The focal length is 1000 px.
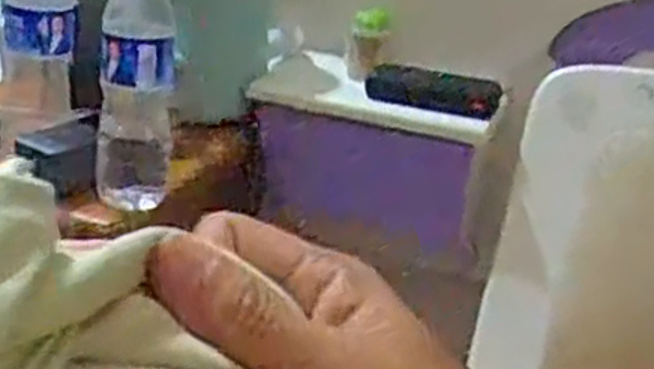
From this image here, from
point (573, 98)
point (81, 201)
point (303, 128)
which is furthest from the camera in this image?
point (303, 128)

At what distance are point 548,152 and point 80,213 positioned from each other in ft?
1.501

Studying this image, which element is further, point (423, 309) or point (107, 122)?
point (423, 309)

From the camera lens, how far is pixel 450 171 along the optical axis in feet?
3.329

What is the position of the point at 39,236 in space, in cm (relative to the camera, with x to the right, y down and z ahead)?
(-5.7, 1.0, 19.6)

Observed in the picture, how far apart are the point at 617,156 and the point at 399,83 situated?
231 mm

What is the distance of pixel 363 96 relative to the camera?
1.051 meters

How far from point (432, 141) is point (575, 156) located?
0.463ft

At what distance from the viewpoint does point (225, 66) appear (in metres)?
1.021

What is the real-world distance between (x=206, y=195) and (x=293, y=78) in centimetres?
19.6

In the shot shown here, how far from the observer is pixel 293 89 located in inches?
43.54

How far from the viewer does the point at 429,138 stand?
40.35 inches

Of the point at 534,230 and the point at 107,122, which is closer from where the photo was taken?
the point at 107,122

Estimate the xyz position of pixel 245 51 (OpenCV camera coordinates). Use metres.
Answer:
(-0.083, -0.135, 1.013)

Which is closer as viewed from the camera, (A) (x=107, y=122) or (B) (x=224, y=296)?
(B) (x=224, y=296)

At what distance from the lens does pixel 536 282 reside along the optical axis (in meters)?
1.023

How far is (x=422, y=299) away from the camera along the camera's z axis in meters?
1.044

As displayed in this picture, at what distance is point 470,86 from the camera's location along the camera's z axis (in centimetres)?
100.2

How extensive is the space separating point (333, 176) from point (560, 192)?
240 millimetres

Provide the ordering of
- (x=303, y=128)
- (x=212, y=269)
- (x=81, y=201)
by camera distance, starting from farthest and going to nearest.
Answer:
(x=303, y=128), (x=81, y=201), (x=212, y=269)

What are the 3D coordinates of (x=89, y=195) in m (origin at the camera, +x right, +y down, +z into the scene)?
(-0.203, 0.010, 0.848)

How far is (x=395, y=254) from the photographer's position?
1.048 metres

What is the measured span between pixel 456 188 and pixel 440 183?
1.8cm
